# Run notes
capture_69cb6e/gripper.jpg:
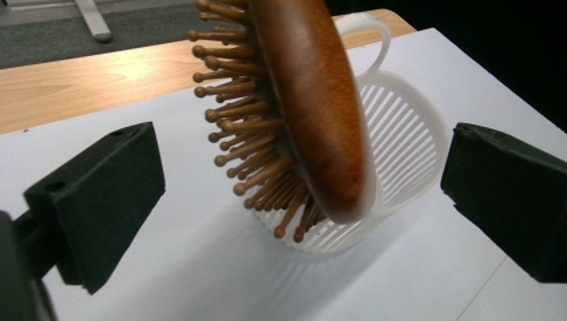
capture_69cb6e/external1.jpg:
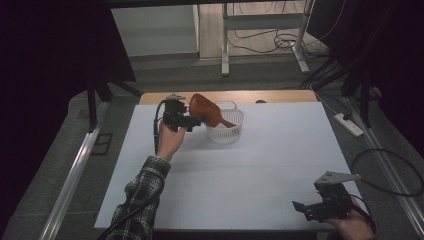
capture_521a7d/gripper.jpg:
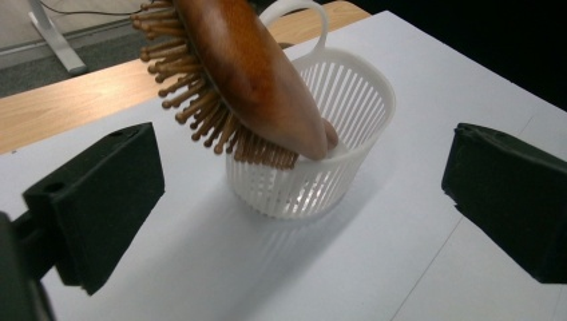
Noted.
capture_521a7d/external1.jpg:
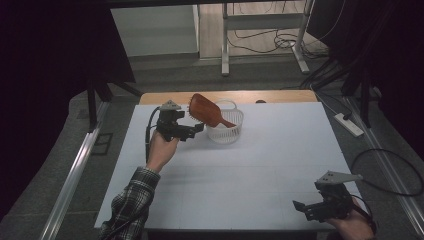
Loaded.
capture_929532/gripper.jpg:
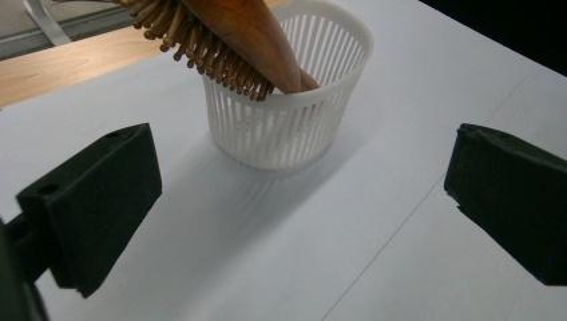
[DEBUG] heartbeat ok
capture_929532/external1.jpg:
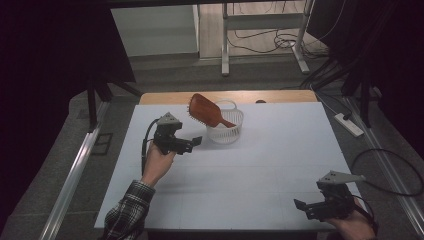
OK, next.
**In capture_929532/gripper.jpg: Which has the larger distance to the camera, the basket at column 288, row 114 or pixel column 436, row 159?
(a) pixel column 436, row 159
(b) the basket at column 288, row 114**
a

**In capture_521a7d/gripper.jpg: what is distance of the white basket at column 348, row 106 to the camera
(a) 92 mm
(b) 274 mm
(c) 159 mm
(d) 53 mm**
b

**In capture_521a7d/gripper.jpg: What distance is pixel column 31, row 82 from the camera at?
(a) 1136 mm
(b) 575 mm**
a

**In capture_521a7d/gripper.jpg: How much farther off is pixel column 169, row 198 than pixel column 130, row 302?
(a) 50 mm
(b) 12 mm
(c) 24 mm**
a

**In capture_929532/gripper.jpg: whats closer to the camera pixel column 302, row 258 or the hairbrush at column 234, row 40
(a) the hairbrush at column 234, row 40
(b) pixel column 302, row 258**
a

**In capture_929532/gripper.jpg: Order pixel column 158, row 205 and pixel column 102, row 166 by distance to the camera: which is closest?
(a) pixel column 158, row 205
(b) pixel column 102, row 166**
b

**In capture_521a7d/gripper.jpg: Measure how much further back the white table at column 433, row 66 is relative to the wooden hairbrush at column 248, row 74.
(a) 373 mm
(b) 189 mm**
a

